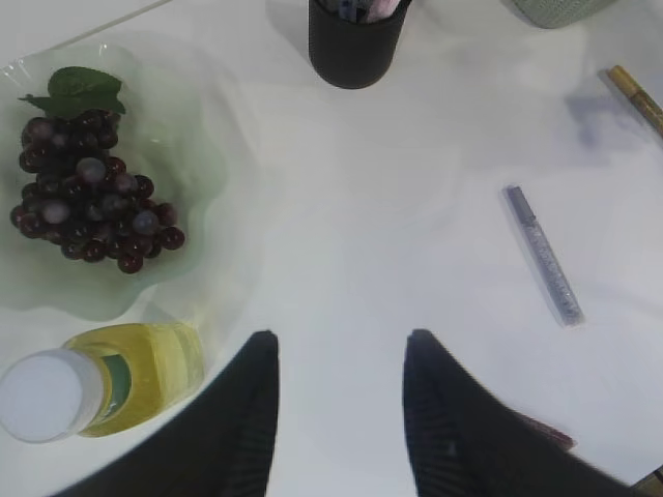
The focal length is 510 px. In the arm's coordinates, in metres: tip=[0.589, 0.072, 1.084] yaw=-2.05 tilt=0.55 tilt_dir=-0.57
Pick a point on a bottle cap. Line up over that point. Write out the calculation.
Bottle cap: at (52, 392)
Where the gripper would land: (315, 337)
Offset right in the image: about -0.118 m
Offset up in the image: about -0.020 m
Image right, in the arm's axes = (cos(yaw), sin(yaw)) = (cos(-2.05), sin(-2.05)) = (-0.461, -0.887)
Image up, in the arm's axes = (-sin(yaw), cos(yaw)) = (0.887, -0.461)
Move = offset right * image right + offset up * image up = -0.118 * (-0.461, -0.887) + (-0.020) * (0.887, -0.461) = (0.037, 0.114) m
Goal = tip + move = (0.589, 0.072) + (0.037, 0.114) = (0.626, 0.186) m
Distance to move = sqrt(0.037^2 + 0.114^2) = 0.120 m
Lined up to begin with (within 0.02 m)? 0.120 >= 0.02, so no
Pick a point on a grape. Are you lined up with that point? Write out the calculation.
Grape: at (56, 211)
Where the gripper would land: (315, 337)
Offset right in the image: about -0.187 m
Offset up in the image: about 0.088 m
Image right, in the arm's axes = (cos(yaw), sin(yaw)) = (cos(-2.05), sin(-2.05)) = (-0.461, -0.887)
Image up, in the arm's axes = (-sin(yaw), cos(yaw)) = (0.887, -0.461)
Move = offset right * image right + offset up * image up = -0.187 * (-0.461, -0.887) + 0.088 * (0.887, -0.461) = (0.164, 0.125) m
Goal = tip + move = (0.589, 0.072) + (0.164, 0.125) = (0.753, 0.197) m
Distance to move = sqrt(0.164^2 + 0.125^2) = 0.206 m
Lined up (within 0.02 m)? 0.206 >= 0.02, so no
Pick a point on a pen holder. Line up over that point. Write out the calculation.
Pen holder: at (350, 54)
Where the gripper would land: (315, 337)
Offset right in the image: about 0.025 m
Offset up in the image: about 0.230 m
Image right, in the arm's axes = (cos(yaw), sin(yaw)) = (cos(-2.05), sin(-2.05)) = (-0.461, -0.887)
Image up, in the arm's axes = (-sin(yaw), cos(yaw)) = (0.887, -0.461)
Move = offset right * image right + offset up * image up = 0.025 * (-0.461, -0.887) + 0.230 * (0.887, -0.461) = (0.192, -0.128) m
Goal = tip + move = (0.589, 0.072) + (0.192, -0.128) = (0.781, -0.056) m
Distance to move = sqrt(0.192^2 + (-0.128)^2) = 0.231 m
Lined up to begin with (within 0.02 m)? 0.231 >= 0.02, so no
